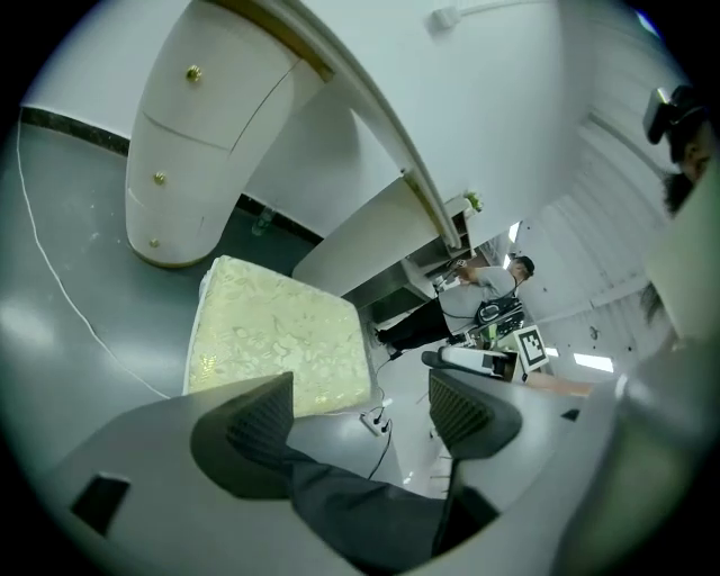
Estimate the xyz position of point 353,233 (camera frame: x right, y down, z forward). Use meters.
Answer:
(-0.025, -0.221, 0.656)

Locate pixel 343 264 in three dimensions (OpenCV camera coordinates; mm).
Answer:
(-71, -103, 721)

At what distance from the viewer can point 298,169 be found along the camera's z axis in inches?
27.23

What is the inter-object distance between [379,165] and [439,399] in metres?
0.984

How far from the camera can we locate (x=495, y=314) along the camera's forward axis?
1.059 meters

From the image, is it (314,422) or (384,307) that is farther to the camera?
(384,307)

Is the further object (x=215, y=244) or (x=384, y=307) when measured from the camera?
(x=384, y=307)

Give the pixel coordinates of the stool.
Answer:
(275, 339)

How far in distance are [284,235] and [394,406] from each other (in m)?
1.729

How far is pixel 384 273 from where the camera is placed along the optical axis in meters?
1.281

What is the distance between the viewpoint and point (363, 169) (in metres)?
0.769

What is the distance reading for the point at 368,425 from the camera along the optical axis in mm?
759

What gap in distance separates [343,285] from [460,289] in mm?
1008

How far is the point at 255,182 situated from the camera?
680 mm

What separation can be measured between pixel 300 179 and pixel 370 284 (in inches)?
34.74

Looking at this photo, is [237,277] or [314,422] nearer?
[237,277]

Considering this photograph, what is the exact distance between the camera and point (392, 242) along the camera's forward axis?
626 millimetres

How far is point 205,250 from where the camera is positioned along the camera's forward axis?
1.691 ft
